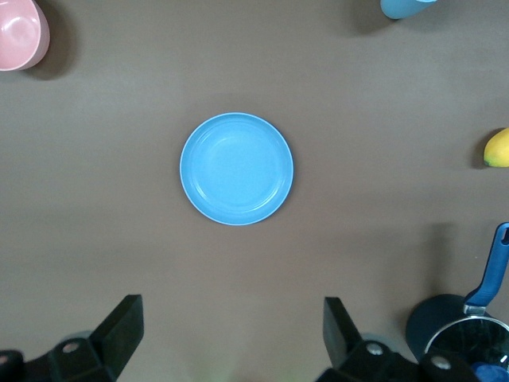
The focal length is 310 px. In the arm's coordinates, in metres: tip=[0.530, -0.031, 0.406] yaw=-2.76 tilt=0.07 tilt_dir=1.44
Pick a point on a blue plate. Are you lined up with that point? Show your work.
Blue plate: at (236, 169)
Going straight down, the gripper lands at: (256, 185)
Gap right in the image ≈ -0.035 m
Gap up in the image ≈ 0.030 m
Image right, in the arm's axes = (cos(yaw), sin(yaw)) = (cos(-2.76), sin(-2.76)) = (-0.928, -0.372)
Image up, in the arm's axes = (-sin(yaw), cos(yaw)) = (0.372, -0.928)
Move = gap right × image right + gap up × image up = -0.035 × (-0.928, -0.372) + 0.030 × (0.372, -0.928) = (0.044, -0.015) m
Goal = tip + move = (0.530, -0.031) + (0.044, -0.015) = (0.574, -0.046) m
Length of the move = √(0.044² + (-0.015)²) = 0.046 m
Lined up (within 0.02 m)? 0.046 ≥ 0.02, so no
